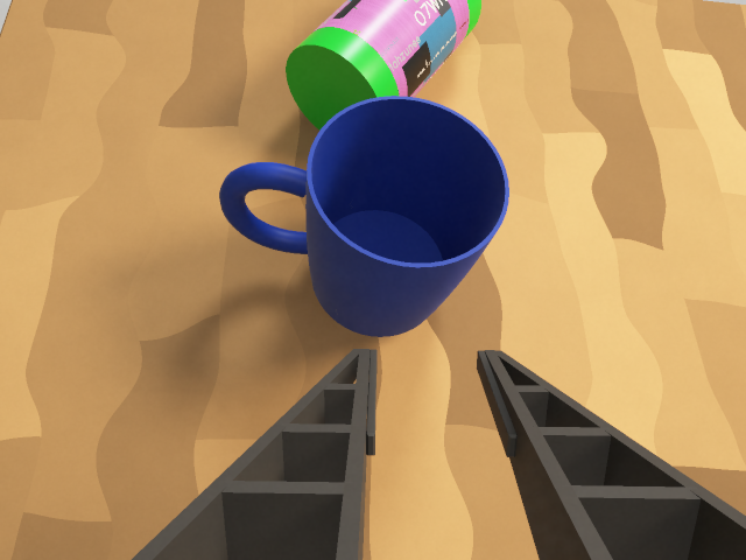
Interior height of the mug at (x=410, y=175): 2.9 in
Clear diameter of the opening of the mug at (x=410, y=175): 2.7 in
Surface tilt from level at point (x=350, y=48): 4°
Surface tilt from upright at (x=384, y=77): 46°
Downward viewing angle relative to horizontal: 64°
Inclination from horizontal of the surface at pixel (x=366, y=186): 86°
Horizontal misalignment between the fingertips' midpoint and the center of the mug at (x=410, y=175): 2.9 in
